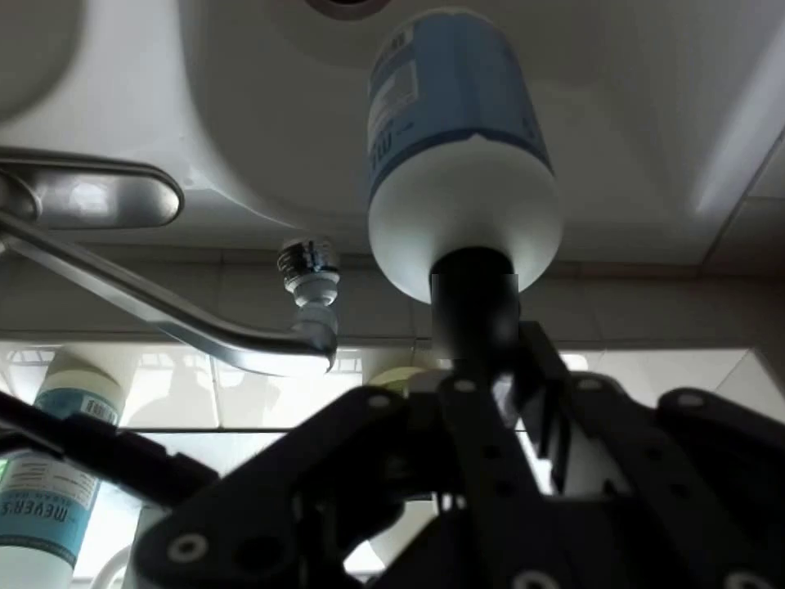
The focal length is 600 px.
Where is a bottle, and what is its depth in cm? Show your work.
Pixel: (460, 173)
Opposite edges: (369, 164), (543, 140)
Size in the image = √((543 − 369)² + (164 − 140)²) = 176 px
Physical size ≈ 5.4 cm
Distance = focal length × physical size ÷ size in the image = 600 × 5.4 ÷ 176 = 18.4 cm
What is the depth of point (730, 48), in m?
0.447
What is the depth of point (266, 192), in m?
0.461
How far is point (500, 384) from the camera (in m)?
0.155
